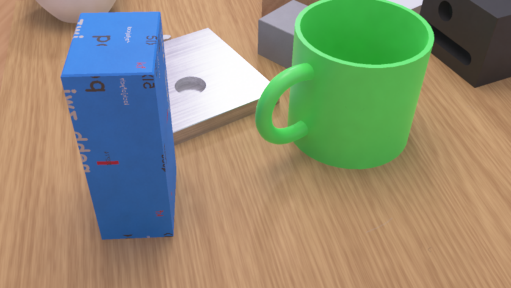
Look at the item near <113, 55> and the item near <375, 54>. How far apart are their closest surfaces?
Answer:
1.9 inches.
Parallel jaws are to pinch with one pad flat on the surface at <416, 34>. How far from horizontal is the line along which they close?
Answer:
0 deg.
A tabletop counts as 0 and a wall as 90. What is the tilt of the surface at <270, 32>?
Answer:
90 deg.
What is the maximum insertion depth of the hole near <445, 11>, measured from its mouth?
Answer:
0.4 inches.
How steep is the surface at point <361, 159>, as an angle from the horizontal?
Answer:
90 deg.
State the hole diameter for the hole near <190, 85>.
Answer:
0.9 inches.
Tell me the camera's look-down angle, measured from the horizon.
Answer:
42 deg.
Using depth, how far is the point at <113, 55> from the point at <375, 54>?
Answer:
8.0 inches.
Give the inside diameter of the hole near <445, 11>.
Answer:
0.6 inches.
